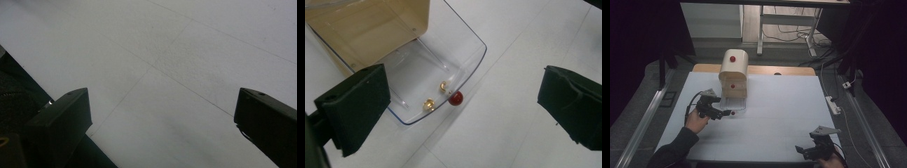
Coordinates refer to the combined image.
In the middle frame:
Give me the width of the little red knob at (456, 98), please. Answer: About 1.6cm.
